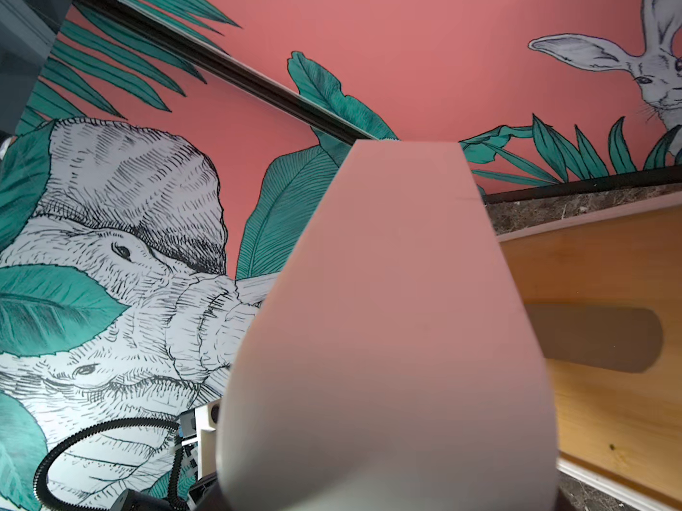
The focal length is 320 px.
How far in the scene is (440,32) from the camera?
40.8cm

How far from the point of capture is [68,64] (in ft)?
2.174

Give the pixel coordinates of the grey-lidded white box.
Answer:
[389,332]

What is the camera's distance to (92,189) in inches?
26.83

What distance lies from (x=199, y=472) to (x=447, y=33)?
0.483 m

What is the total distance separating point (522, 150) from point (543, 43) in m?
0.237

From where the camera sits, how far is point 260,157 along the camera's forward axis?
2.478ft

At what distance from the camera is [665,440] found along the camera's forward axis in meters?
0.107

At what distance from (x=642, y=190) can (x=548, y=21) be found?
0.295m

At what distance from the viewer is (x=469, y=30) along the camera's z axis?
1.263 ft

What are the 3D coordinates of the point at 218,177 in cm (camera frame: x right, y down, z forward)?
(-25.7, -15.6, 73.6)

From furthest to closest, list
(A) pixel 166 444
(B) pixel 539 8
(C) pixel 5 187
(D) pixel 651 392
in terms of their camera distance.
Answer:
(A) pixel 166 444
(C) pixel 5 187
(B) pixel 539 8
(D) pixel 651 392

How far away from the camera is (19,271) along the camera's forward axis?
2.172 ft

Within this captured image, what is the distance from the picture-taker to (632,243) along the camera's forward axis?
0.139 m

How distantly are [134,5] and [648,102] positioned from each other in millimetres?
855

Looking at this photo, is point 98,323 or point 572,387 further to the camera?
point 98,323

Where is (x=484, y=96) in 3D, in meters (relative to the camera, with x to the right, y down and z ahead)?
(0.225, -0.232, 0.481)

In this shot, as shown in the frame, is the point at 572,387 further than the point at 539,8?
No
